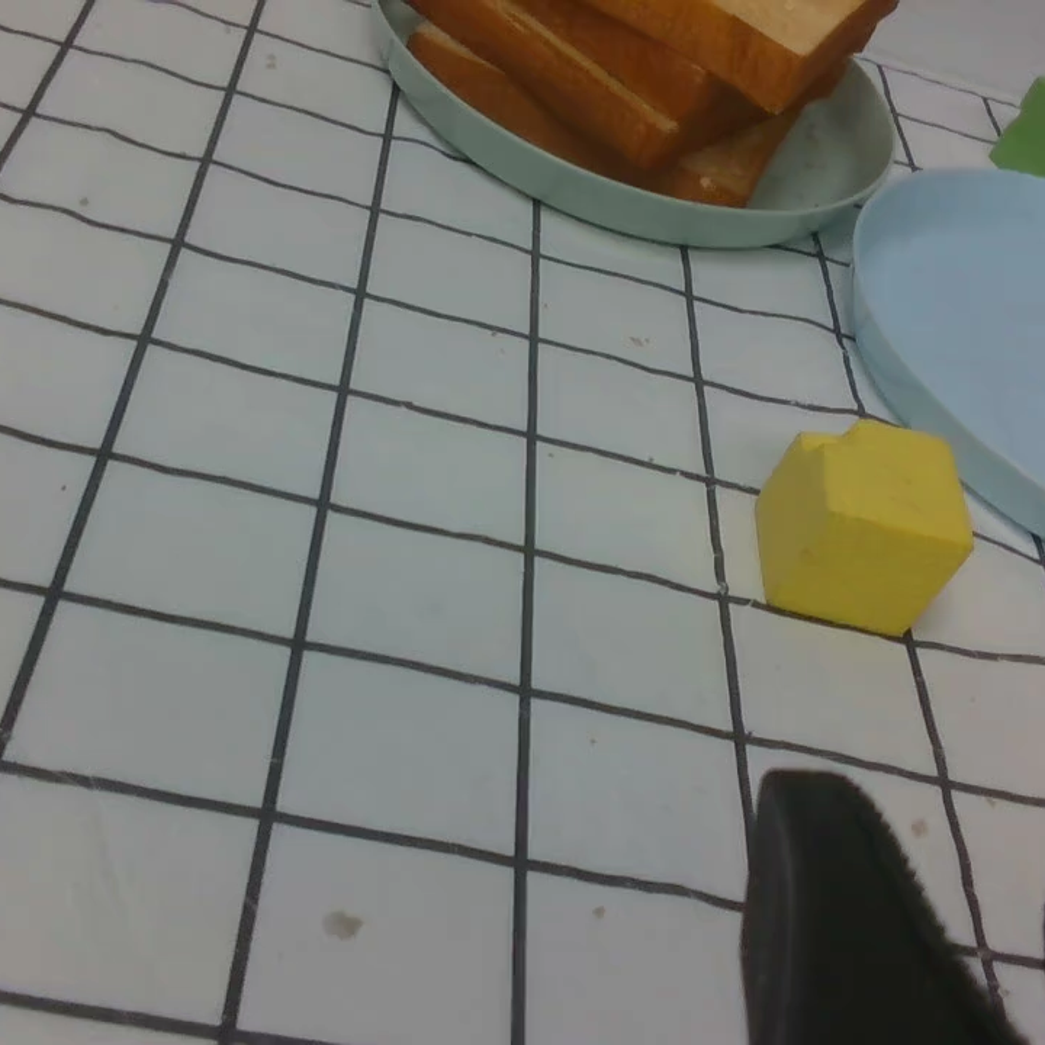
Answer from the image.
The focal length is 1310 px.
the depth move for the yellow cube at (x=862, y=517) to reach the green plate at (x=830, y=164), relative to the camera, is farther
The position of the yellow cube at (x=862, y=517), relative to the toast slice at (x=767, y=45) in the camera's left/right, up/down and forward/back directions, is 5 millimeters right, 126 millimeters down and 65 millimeters back.
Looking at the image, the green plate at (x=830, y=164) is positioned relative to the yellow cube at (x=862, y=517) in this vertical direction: up.
